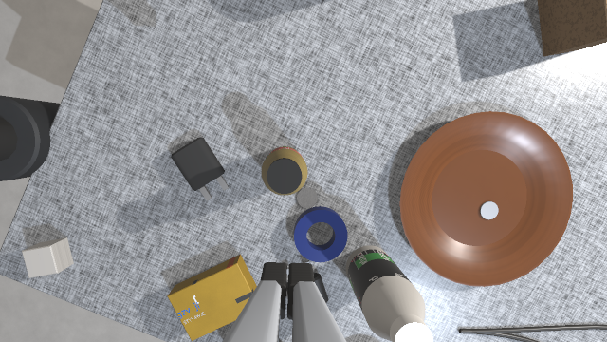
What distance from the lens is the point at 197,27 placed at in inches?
15.60

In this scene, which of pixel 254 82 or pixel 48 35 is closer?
pixel 254 82

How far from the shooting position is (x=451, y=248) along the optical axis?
1.402ft

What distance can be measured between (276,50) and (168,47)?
117 mm

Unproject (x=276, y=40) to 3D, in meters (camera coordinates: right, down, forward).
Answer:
(-0.030, -0.143, 0.402)

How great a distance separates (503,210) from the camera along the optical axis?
43.0 cm

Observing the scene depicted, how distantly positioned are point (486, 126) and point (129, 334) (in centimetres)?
120.6

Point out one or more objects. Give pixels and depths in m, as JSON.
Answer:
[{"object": "coin", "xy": [306, 198], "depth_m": 0.419}, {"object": "plug", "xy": [199, 166], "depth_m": 0.392}, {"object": "plate", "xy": [478, 177], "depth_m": 0.424}, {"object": "box", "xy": [212, 296], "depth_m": 0.396}, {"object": "bottle", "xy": [284, 171], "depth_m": 0.311}]

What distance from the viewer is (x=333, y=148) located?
41.7cm

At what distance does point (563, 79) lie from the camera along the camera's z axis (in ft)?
1.38

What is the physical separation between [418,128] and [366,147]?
64 millimetres

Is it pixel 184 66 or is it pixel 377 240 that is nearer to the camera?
pixel 184 66

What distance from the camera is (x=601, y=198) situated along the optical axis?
1.438 feet

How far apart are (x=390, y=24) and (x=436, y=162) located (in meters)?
0.16

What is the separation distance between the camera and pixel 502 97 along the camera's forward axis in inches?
16.54

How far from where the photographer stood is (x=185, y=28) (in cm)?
39.6

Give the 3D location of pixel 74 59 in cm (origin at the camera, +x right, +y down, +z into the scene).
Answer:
(-66.7, -32.5, 106.7)

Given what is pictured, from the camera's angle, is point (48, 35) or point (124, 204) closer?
point (124, 204)
